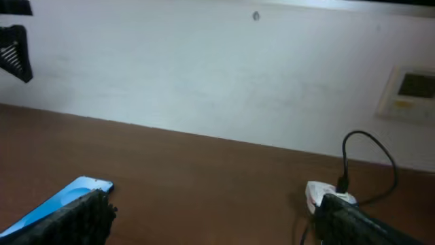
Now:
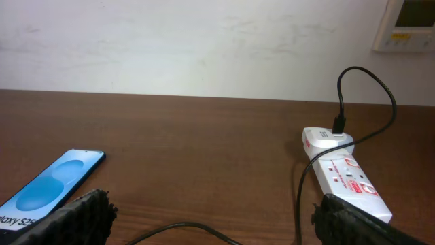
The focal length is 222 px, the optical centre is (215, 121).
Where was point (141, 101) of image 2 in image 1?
[152, 134]
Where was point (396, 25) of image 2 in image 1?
[399, 93]
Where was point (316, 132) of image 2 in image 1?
[320, 188]
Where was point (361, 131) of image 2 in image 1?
[364, 191]
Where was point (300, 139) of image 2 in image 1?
[304, 192]
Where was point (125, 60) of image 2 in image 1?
[144, 95]
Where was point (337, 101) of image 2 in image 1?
[340, 158]
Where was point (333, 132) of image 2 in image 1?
[336, 191]
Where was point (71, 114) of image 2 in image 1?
[85, 140]
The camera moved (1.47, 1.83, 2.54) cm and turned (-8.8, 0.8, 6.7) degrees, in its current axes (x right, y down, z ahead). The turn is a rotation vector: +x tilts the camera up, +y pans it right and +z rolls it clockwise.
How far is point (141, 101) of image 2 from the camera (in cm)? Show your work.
Match in image 1: (152, 134)
Lens distortion: small
With the camera's turn undone = (152, 134) rotated by (8.8, -0.8, -6.7) degrees = (149, 107)
Parallax in x = 149 - 141 = 8 px, too small to triangulate
Depth by eye ≈ 60.7 cm
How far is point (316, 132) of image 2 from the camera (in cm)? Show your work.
Match in image 1: (320, 188)
Lens distortion: small
With the camera's turn undone = (320, 188) rotated by (8.8, -0.8, -6.7) degrees = (318, 140)
Parallax in y = 140 - 132 = 8 px, too small to triangulate
Depth by eye ≈ 39.7 cm
